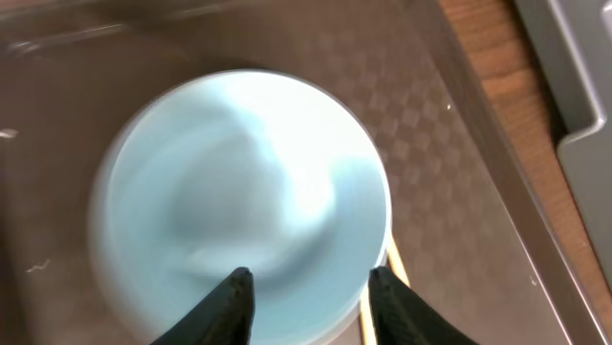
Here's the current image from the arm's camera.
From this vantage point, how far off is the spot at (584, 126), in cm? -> 21.8 centimetres
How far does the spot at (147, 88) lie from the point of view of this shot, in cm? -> 17.9 centimetres
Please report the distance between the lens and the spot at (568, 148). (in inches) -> 8.9 inches
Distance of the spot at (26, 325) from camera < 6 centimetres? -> No
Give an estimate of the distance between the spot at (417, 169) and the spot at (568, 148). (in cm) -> 12.2 centimetres
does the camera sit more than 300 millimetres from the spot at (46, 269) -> No
